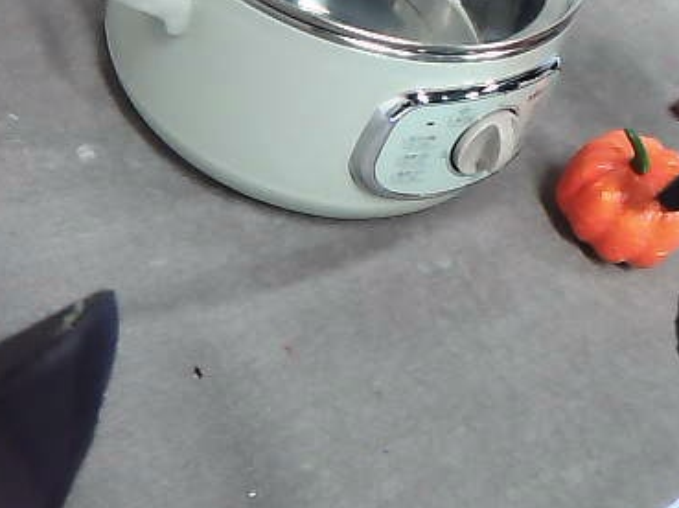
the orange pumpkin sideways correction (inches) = right by 5
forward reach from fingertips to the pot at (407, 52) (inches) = 9
